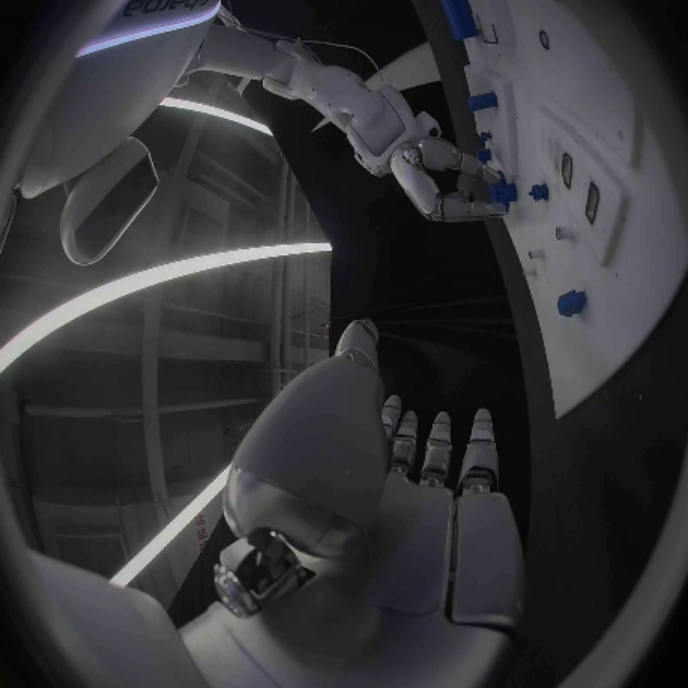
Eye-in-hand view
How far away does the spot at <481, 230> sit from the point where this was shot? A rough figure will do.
Around 0.9 meters

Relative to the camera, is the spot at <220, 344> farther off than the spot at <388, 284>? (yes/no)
Yes

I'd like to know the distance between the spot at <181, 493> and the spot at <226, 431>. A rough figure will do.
Around 0.8 meters

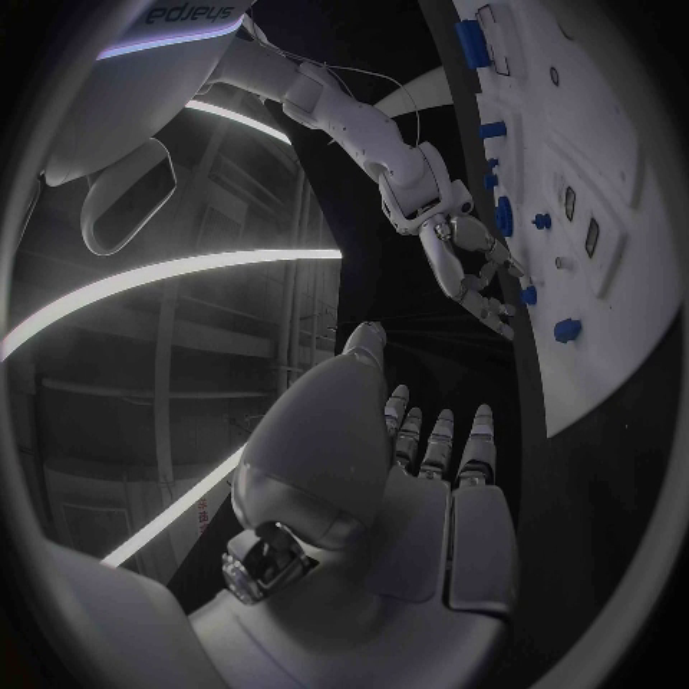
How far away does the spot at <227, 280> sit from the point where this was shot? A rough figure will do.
Around 2.0 meters

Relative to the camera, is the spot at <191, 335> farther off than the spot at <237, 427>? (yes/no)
No

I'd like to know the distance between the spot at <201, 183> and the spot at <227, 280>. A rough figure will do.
Around 1.0 meters

